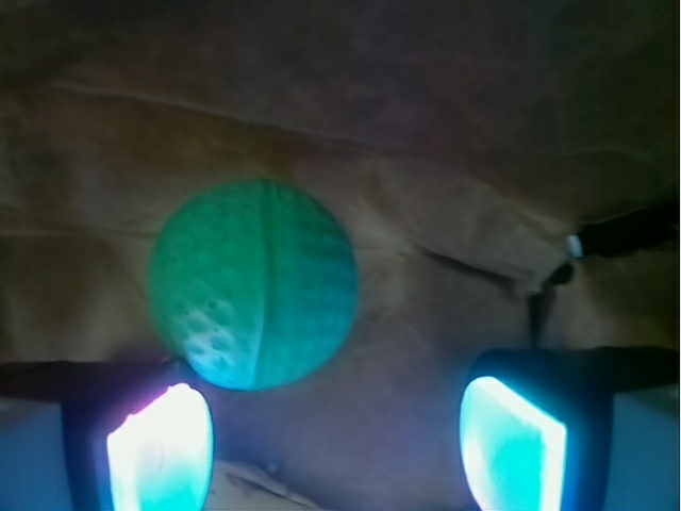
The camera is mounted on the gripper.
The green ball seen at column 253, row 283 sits 6.5 centimeters from the camera.
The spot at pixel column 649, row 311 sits 6.6 centimeters from the camera.
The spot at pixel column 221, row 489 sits 7.7 centimeters from the camera.
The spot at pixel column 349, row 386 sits 8.3 centimeters from the camera.
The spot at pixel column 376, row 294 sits 9.1 centimeters from the camera.
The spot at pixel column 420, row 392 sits 8.2 centimeters from the camera.
